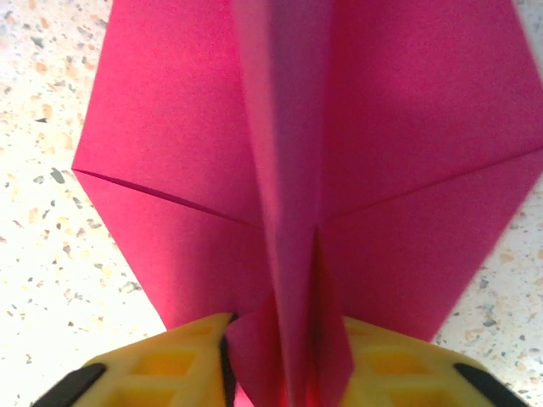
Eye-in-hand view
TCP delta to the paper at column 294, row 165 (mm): right 4 / up 43 / forward 16
